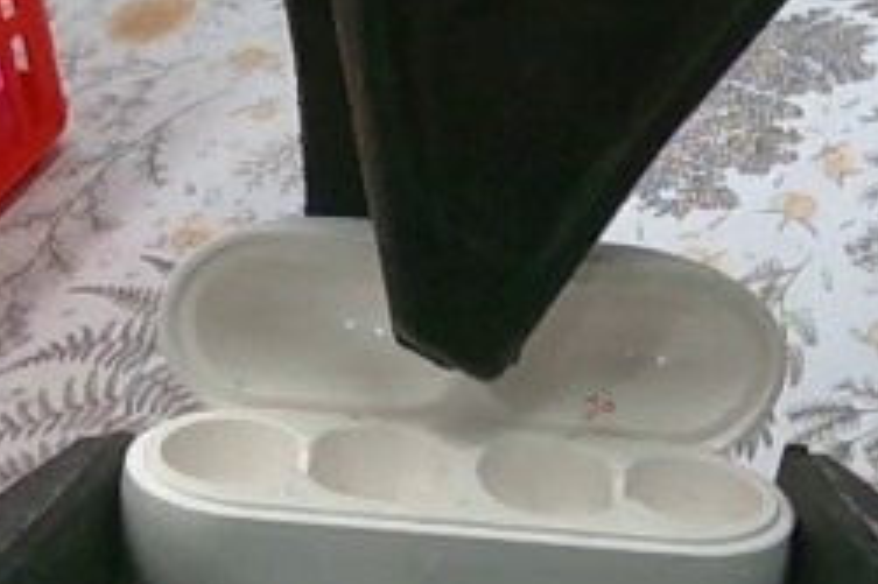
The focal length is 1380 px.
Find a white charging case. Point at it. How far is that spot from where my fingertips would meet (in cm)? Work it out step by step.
Where the fingertips would meet: at (463, 479), depth ≈ 14.9 cm
White charging case: at (376, 526), depth ≈ 12.6 cm
Forward = object depth - fingertip depth = 12.6 - 14.9 = -2.3 cm
Right of the fingertips ≈ -0.8 cm
Down from the fingertips ≈ 0.1 cm
Straight-line distance = sqrt(forward^2 + right^2 + down^2) = sqrt((-2.3)^2 + (-0.8)^2 + 0.1^2) = 2.4 cm
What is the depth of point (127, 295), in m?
0.482
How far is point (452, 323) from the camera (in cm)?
13.2
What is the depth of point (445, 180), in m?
0.127
